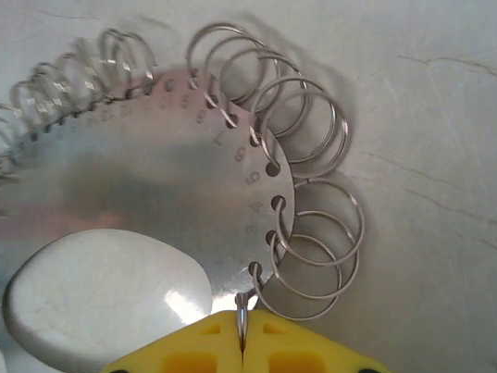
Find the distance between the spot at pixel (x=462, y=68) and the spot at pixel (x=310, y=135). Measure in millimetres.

Around 39 mm.

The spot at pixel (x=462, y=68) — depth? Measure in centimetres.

Looks like 8.7 cm.

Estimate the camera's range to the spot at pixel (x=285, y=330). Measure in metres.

Depth: 0.078 m.

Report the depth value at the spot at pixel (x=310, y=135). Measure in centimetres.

10.2 cm, roughly.

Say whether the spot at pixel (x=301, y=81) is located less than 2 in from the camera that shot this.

No

